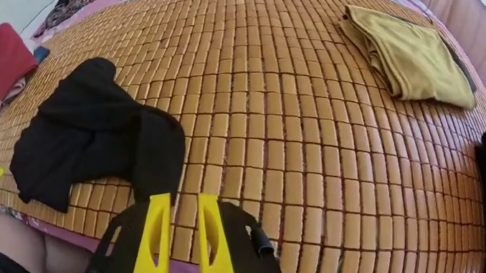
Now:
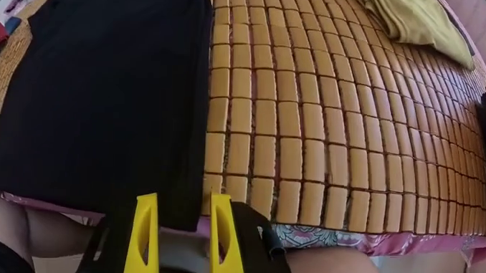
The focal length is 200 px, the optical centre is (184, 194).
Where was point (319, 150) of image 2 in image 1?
[317, 216]
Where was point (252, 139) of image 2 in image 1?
[261, 206]
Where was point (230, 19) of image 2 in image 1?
[247, 86]
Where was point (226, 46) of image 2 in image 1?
[243, 115]
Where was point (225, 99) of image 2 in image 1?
[240, 169]
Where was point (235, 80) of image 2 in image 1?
[250, 151]
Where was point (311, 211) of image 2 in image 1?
[308, 267]
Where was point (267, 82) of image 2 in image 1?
[277, 155]
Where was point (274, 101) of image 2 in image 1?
[281, 171]
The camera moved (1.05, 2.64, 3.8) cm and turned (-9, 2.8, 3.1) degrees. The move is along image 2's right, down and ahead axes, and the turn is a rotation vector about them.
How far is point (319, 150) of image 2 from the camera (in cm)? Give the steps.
In image 1: (317, 216)
Lens distortion: too large to triangulate
Estimated depth ≈ 15.8 cm
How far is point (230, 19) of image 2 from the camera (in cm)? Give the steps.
In image 1: (247, 86)
Lens distortion: too large to triangulate
Estimated depth ≈ 19.6 cm
